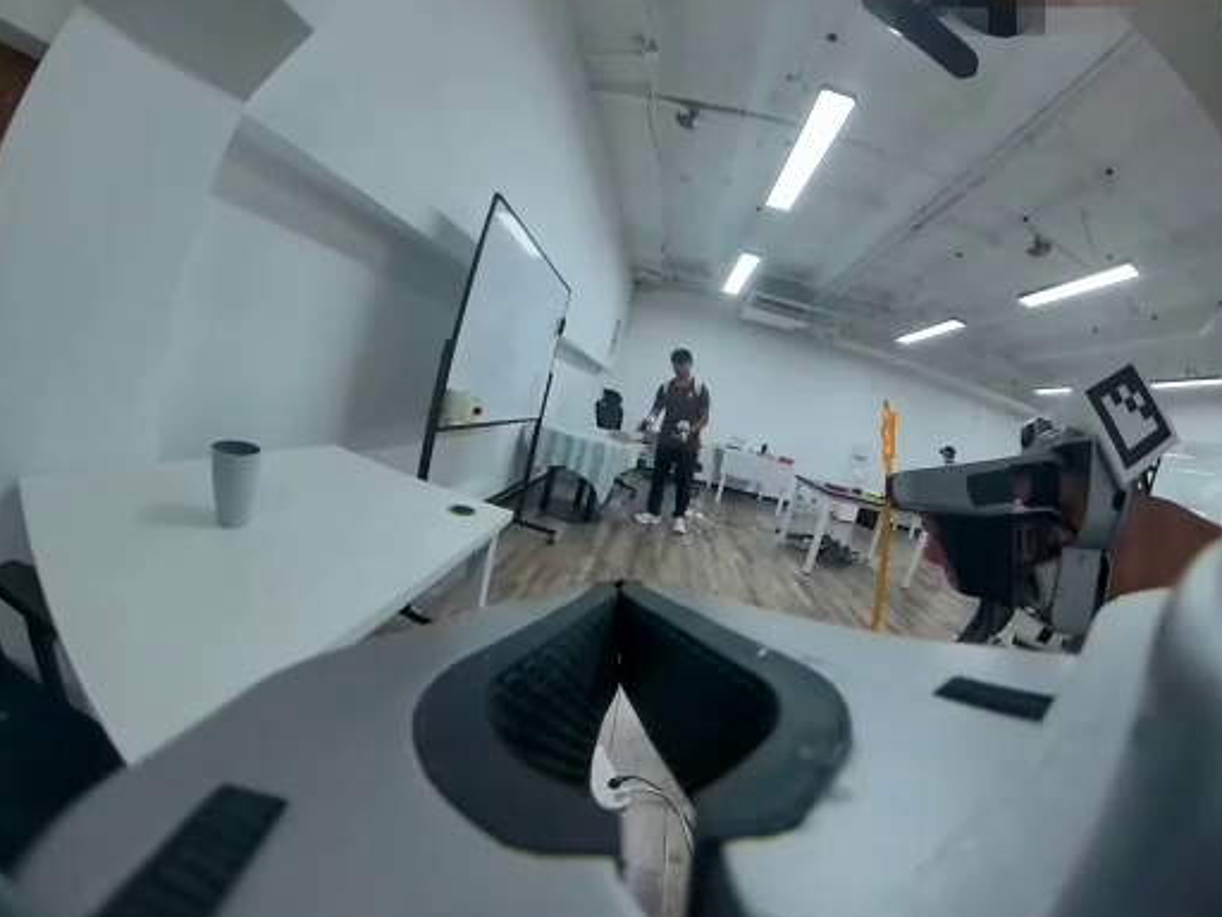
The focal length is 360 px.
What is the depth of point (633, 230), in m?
4.15
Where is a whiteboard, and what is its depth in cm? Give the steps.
Location: (516, 294)
Edges: (485, 422), (532, 239)
Size in pixels = √((532 − 485)² + (422 − 239)²) = 189 px
Physical size ≈ 87.3 cm
Distance = focal length × physical size / size in pixels = 360 × 87.3 / 189 = 166.3 cm
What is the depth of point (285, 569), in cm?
36.9
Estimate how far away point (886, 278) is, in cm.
369.8
